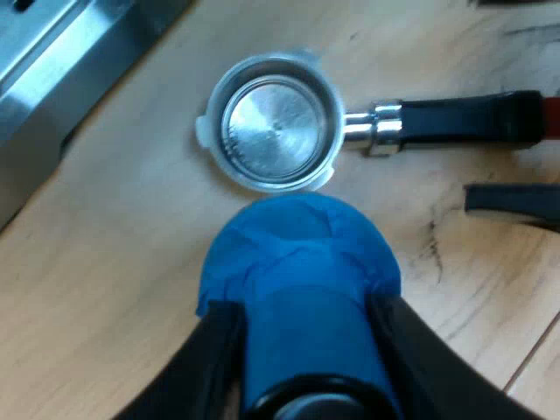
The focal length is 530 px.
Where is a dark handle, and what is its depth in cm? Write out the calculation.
Pixel: (504, 118)
Endpoints: (403, 128), (543, 117)
Size in the image = sqrt((543 - 403)**2 + (128 - 117)**2) = 140 px
True size ~ 6.8 cm
Depth = focal length * true size / size in the image = 530 * 6.8 / 140 = 25.7 cm
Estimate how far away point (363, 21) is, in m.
0.28
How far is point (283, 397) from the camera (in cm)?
7.8
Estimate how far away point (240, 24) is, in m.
0.28
